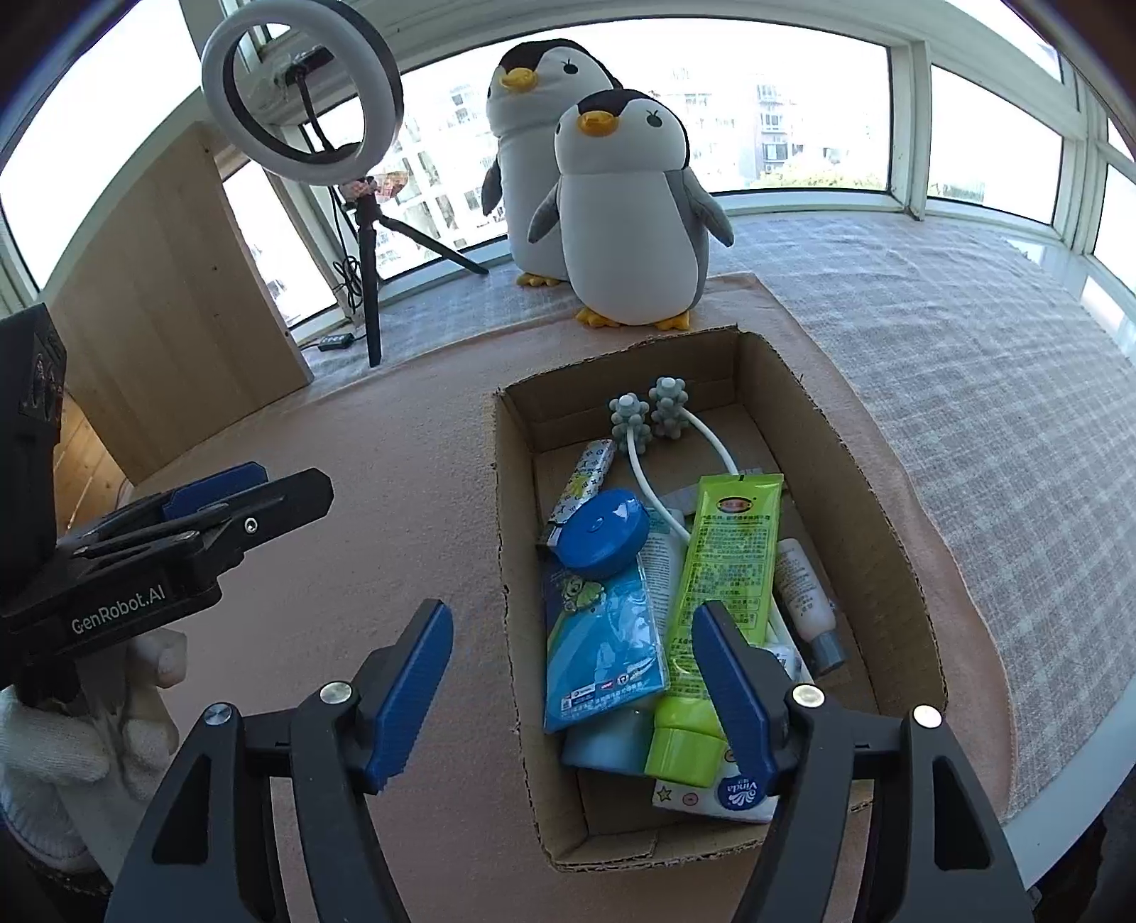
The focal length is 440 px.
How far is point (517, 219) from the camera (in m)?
0.403
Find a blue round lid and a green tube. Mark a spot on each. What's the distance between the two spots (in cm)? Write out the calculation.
Blue round lid: pixel (601, 539), depth ≈ 20.7 cm
Green tube: pixel (731, 552), depth ≈ 18.8 cm
Gap in the image plane ≈ 5.8 cm
Depth gap = 20.7 - 18.8 = 1.9 cm
Straight-line distance = √(gap in the image plane² + depth gap²) = √(5.8² + 1.9²) = 6.1 cm
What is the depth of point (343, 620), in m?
0.271
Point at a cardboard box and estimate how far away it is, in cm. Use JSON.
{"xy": [597, 821], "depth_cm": 16.9}
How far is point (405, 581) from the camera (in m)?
0.278
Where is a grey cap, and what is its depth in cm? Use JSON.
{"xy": [826, 652], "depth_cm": 17.8}
